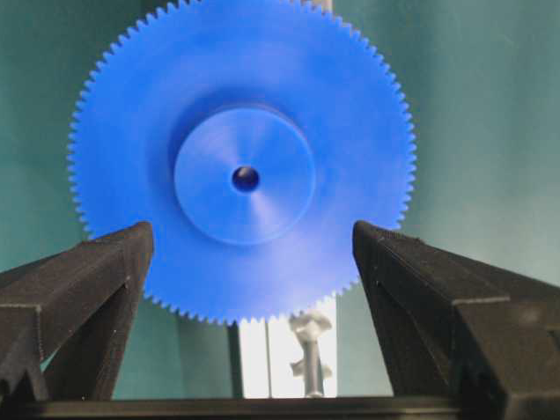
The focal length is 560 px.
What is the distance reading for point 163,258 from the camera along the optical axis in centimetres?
25.9

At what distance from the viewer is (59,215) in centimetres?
35.7

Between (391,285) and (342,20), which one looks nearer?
(391,285)

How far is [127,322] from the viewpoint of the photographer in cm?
14.2

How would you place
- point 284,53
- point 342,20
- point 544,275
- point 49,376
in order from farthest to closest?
point 544,275, point 342,20, point 284,53, point 49,376

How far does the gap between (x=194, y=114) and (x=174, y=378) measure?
226mm

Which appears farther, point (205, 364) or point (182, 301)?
point (205, 364)

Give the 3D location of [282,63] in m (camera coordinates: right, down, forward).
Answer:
(0.001, -0.061, 0.235)

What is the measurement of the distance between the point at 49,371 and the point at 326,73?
0.533 ft

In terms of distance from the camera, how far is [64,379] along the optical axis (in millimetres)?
124

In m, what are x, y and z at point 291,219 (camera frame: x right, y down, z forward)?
(0.005, 0.004, 0.246)

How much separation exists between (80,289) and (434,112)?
0.877 ft

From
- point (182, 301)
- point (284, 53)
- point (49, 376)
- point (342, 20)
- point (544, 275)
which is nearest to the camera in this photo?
point (49, 376)

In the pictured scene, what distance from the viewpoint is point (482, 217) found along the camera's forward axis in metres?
0.352

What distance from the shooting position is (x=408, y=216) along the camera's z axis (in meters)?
0.352

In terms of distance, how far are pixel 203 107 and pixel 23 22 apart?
15.5 cm

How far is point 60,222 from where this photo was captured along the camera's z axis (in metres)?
0.358

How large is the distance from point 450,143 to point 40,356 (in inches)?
11.39

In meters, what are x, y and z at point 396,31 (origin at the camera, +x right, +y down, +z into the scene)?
(0.066, -0.101, 0.317)

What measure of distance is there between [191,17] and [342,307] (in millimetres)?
211

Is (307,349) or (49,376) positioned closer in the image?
(49,376)

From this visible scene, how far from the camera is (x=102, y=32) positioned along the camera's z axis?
1.046ft

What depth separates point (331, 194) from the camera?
0.253 meters
